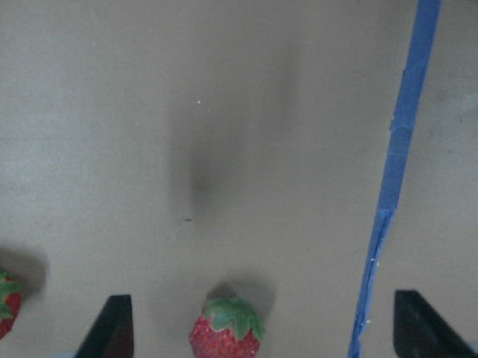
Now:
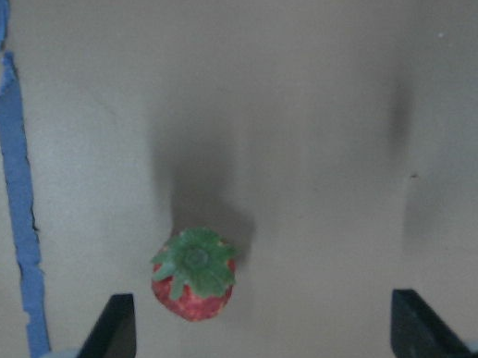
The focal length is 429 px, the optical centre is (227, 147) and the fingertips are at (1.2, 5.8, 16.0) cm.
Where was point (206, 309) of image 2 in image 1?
out of view
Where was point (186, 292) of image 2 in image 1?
out of view
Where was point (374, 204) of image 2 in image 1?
[154, 245]
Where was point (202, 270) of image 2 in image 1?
out of view
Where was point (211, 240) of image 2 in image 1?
out of view
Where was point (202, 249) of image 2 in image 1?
out of view
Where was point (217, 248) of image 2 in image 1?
out of view
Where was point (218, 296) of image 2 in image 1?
out of view
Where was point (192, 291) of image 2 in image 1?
out of view
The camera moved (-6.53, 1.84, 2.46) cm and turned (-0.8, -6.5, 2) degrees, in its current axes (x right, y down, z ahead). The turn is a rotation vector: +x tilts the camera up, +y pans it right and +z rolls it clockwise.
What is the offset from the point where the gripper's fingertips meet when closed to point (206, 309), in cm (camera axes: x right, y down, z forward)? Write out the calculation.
In image 1: out of view, so can't triangulate
Depth by eye ≈ 14.5 cm
Right of the camera = (x - centre x) × depth / focal length = (206 - 227) × 14.5 / 429 = -0.7 cm
Down from the camera = (y - centre y) × depth / focal length = (309 - 147) × 14.5 / 429 = 5.5 cm
Offset = (right, down, depth) - fingertips = (-0.7, 5.5, 14.5) - (1.2, 5.8, 16.0) = (-1.9, -0.3, -1.5) cm
If I closed now, would that point be between the fingertips? yes
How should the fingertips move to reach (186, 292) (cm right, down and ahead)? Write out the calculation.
In image 1: out of view, so can't triangulate
Depth by eye ≈ 14.3 cm
Right of the camera = (x - centre x) × depth / focal length = (186 - 227) × 14.3 / 429 = -1.4 cm
Down from the camera = (y - centre y) × depth / focal length = (292 - 147) × 14.3 / 429 = 4.8 cm
Offset = (right, down, depth) - fingertips = (-1.4, 4.8, 14.3) - (1.2, 5.8, 16.0) = (-2.6, -1.0, -1.7) cm
If I closed now, would that point be between the fingertips? maybe
